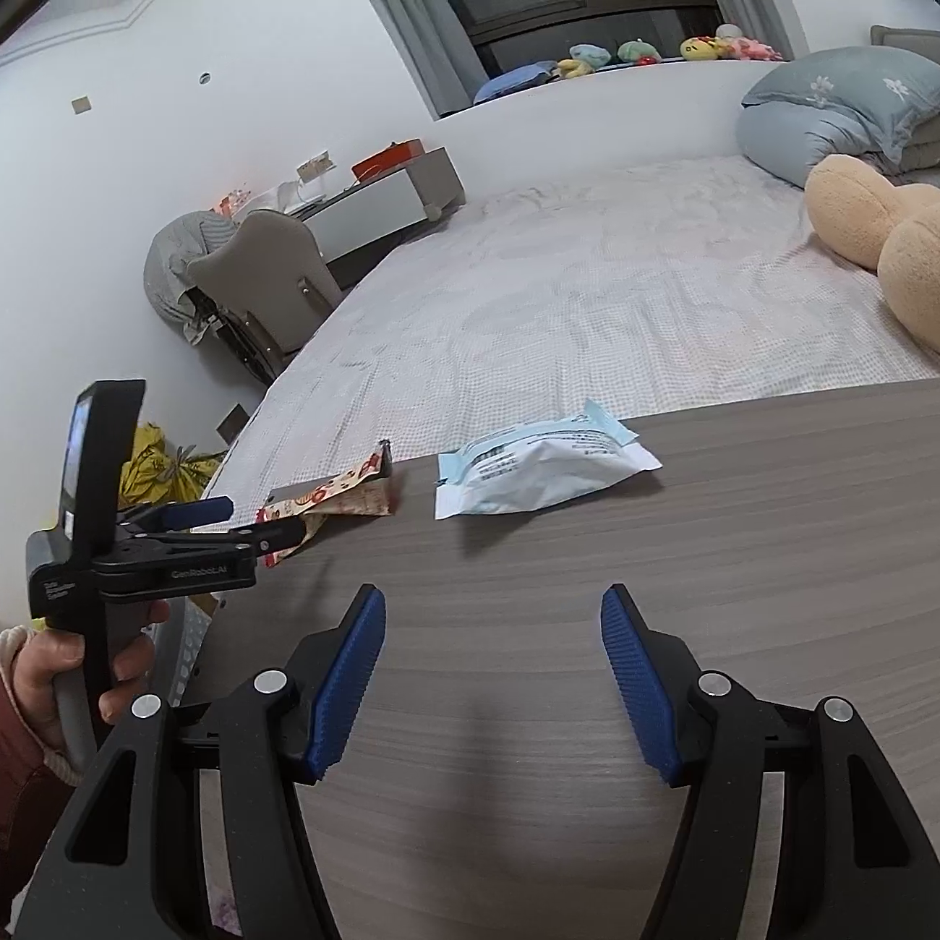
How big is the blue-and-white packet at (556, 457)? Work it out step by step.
Actual size ≈ 11.1 cm
Opposite edges: (436, 499), (632, 431)
Apparent size = sqrt((632 - 436)^2 + (499 - 431)^2) = 207 px
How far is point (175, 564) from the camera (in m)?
0.162
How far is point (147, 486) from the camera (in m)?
1.091
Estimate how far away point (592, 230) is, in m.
0.806
